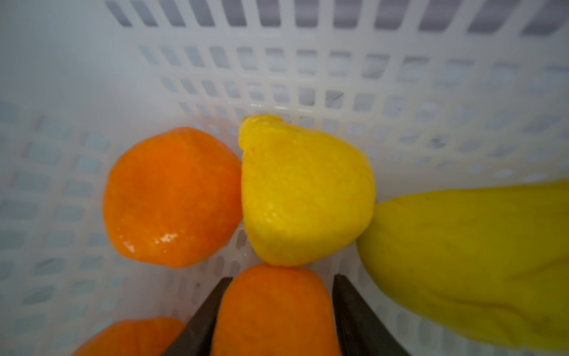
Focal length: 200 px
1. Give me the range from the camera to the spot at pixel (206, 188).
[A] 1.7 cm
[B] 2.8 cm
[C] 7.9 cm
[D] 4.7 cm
[C] 7.9 cm
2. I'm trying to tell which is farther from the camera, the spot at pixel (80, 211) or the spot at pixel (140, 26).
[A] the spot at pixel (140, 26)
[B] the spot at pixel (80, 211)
[B] the spot at pixel (80, 211)
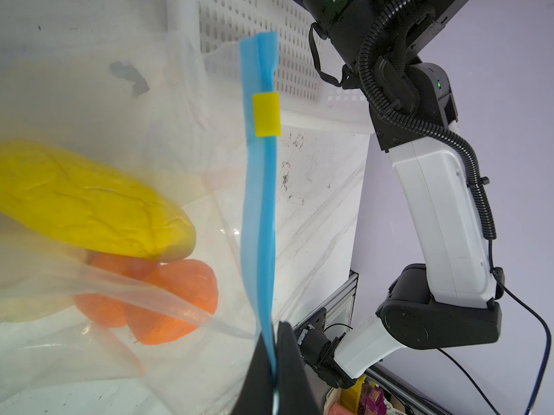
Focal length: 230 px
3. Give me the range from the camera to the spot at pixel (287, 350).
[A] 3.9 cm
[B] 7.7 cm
[B] 7.7 cm
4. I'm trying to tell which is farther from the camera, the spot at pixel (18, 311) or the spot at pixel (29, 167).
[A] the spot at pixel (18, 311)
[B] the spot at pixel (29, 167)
[A] the spot at pixel (18, 311)
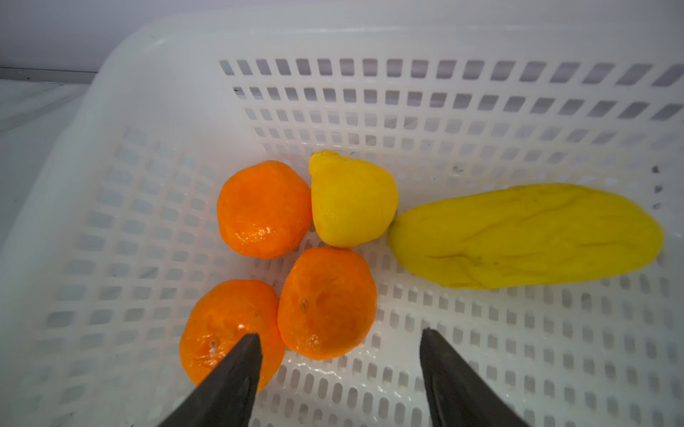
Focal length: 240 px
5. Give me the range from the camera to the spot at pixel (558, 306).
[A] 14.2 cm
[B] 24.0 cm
[A] 14.2 cm
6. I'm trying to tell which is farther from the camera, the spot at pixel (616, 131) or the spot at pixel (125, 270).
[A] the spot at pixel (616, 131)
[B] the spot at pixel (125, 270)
[B] the spot at pixel (125, 270)
